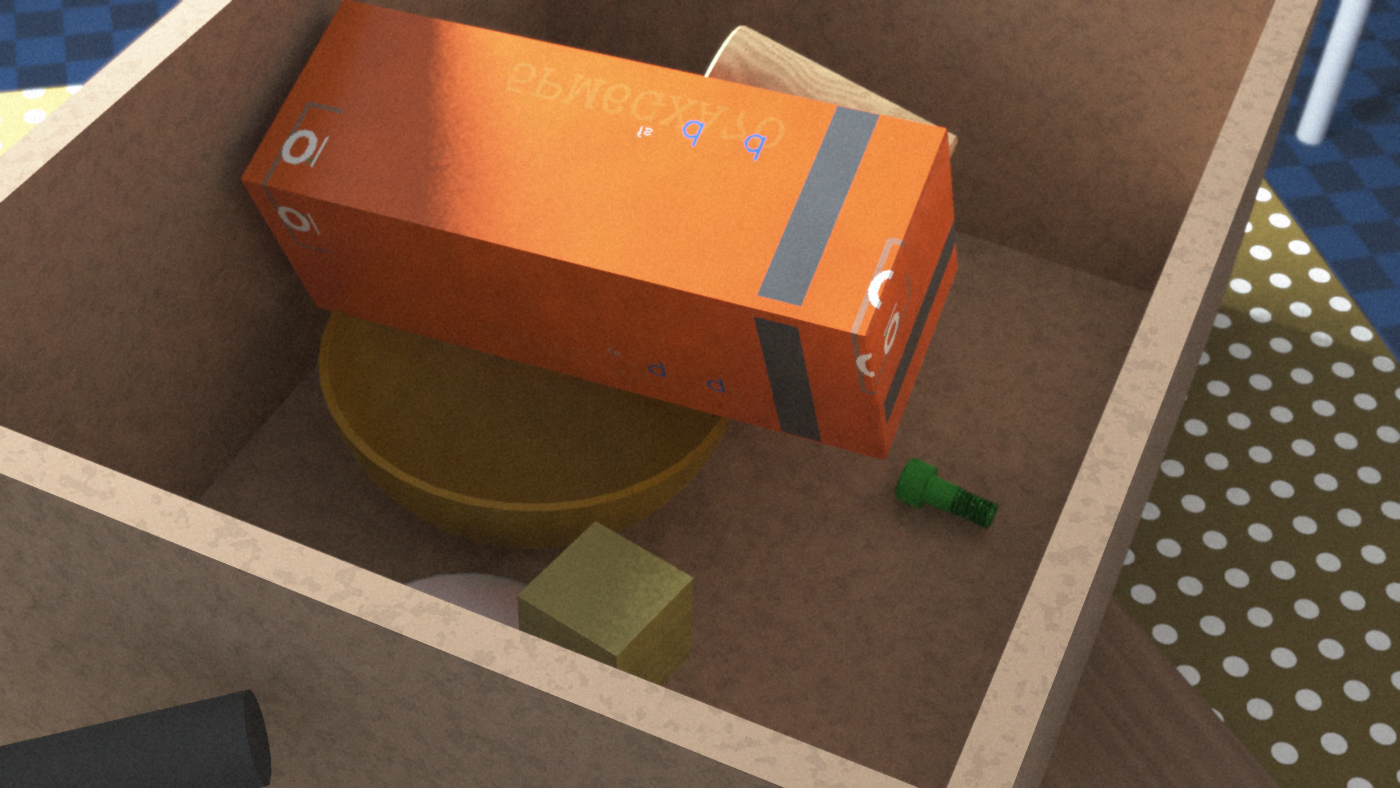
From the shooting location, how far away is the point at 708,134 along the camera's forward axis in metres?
0.578

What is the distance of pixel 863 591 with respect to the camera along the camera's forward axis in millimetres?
651

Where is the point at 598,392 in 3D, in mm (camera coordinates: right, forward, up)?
(-36, 700, 1)

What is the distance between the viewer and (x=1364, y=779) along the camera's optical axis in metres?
0.615

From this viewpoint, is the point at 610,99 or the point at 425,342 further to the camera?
the point at 425,342

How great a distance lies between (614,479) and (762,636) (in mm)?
79

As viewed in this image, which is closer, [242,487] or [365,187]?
[365,187]

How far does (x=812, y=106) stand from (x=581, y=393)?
16.7cm

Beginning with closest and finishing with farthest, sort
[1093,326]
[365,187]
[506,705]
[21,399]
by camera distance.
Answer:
1. [506,705]
2. [21,399]
3. [365,187]
4. [1093,326]

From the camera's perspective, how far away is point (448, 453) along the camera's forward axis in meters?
0.677

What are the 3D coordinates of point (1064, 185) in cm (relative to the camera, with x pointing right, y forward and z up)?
(13.8, 75.3, 7.9)

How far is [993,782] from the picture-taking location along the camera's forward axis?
1.307 ft

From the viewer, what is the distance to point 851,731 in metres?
0.610

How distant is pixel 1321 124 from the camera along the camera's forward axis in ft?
6.987

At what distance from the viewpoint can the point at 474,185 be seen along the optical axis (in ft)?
1.908

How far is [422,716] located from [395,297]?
0.733ft

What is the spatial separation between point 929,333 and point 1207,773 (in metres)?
0.160
